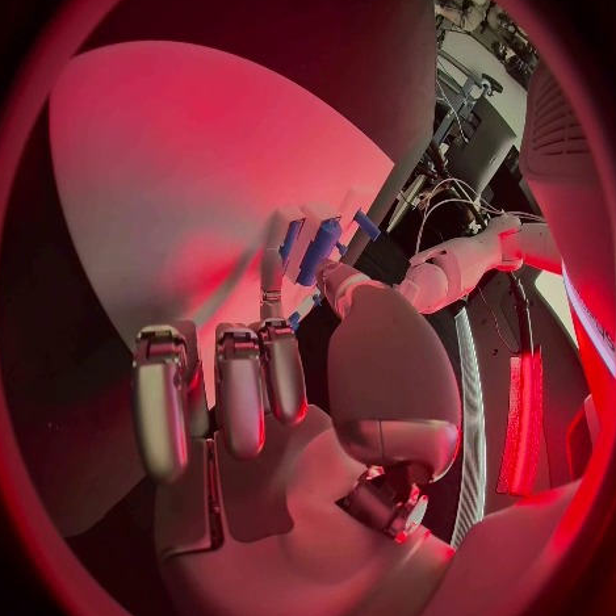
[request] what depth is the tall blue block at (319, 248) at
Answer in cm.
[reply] 14.9 cm
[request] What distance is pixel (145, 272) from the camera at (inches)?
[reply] 2.3 in
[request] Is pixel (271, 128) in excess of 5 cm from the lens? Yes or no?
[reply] yes
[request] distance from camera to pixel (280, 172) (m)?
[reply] 0.091 m
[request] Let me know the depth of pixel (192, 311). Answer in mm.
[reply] 104 mm
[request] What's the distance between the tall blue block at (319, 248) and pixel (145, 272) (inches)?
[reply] 5.0 in
